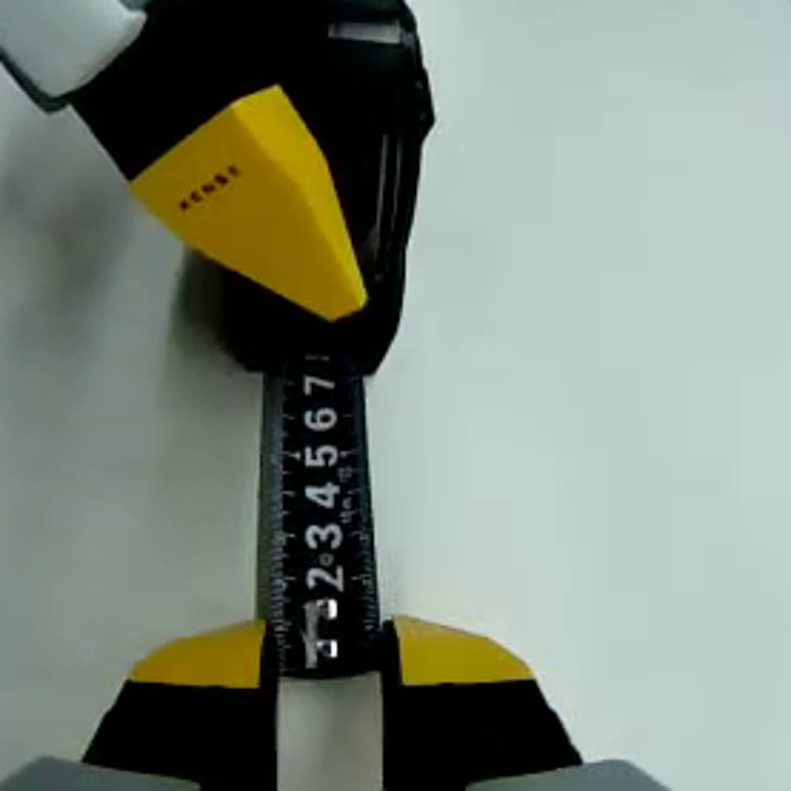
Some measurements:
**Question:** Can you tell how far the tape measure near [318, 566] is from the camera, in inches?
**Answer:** 4.7 inches

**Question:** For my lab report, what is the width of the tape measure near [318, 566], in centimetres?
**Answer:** 2.4 centimetres

